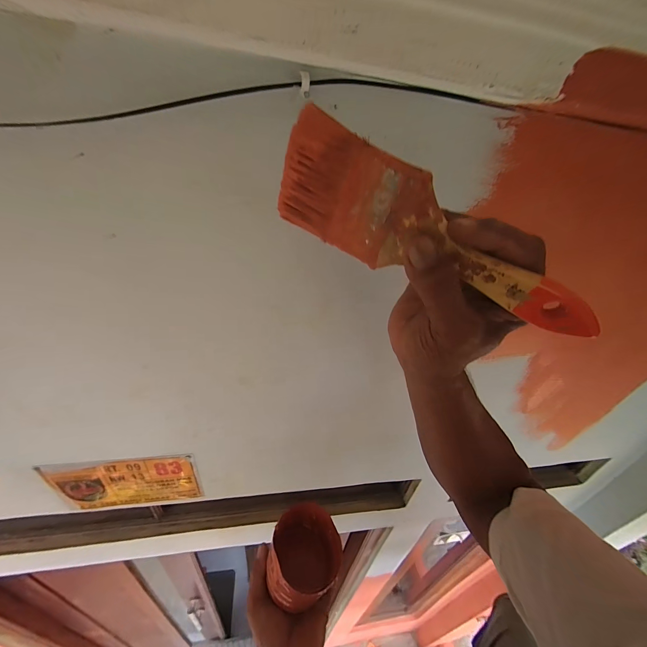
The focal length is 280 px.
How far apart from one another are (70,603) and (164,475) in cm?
139.3

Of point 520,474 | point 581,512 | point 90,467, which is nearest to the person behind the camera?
point 520,474

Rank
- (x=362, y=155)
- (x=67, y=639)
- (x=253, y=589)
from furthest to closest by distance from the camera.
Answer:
(x=67, y=639), (x=253, y=589), (x=362, y=155)

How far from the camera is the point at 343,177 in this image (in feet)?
0.522

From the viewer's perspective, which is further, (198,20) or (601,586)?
(601,586)

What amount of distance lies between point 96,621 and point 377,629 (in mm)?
1603

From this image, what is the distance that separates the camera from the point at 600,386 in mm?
866

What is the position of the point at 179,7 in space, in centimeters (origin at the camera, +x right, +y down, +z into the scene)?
(-8.8, -19.3, 17.1)

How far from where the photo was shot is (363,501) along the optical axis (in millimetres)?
755

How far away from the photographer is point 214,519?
70.9 cm

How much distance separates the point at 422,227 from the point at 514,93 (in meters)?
0.177

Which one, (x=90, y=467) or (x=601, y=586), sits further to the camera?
(x=90, y=467)

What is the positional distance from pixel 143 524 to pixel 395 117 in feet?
3.144

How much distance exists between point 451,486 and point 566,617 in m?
0.125

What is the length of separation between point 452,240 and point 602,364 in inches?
38.11

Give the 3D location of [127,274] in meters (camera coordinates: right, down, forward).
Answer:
(-0.319, -0.079, 0.455)

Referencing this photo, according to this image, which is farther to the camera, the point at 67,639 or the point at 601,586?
the point at 67,639

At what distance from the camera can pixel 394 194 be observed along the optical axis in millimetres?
155

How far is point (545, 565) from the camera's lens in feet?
0.791

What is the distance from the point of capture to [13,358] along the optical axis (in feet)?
1.236

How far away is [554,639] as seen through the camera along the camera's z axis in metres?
0.223

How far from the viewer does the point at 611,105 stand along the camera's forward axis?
0.259 meters

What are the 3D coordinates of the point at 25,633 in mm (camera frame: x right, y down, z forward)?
(-1197, 1247, 1122)
